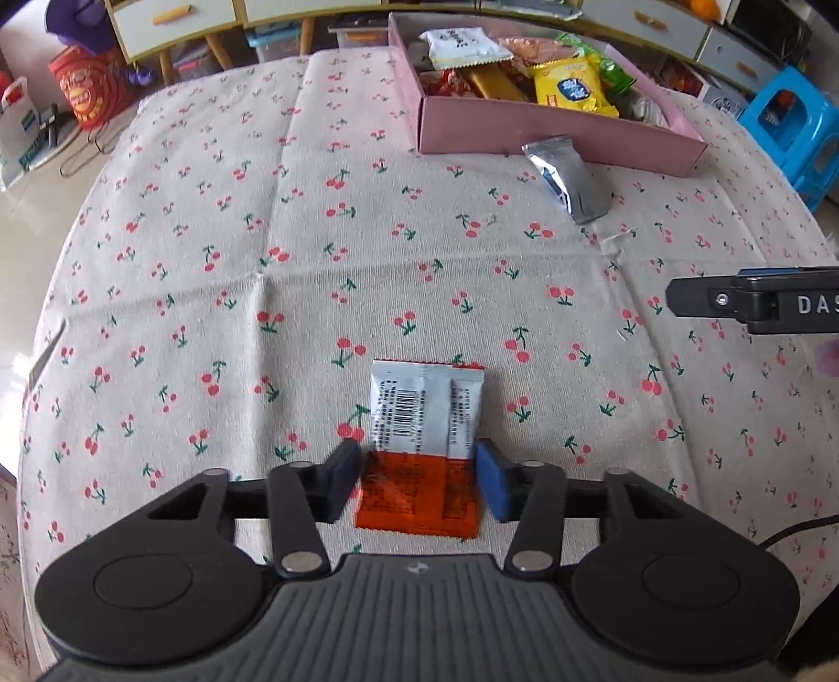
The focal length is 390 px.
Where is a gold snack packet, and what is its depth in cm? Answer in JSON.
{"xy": [566, 84], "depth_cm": 22.6}
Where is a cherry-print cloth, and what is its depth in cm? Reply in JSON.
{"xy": [263, 237], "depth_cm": 20.4}
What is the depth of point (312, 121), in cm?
25.0
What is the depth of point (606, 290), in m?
0.20
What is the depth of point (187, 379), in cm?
17.0
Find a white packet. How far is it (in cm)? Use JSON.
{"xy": [423, 406], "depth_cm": 15.4}
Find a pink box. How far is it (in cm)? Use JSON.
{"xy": [447, 124], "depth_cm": 21.1}
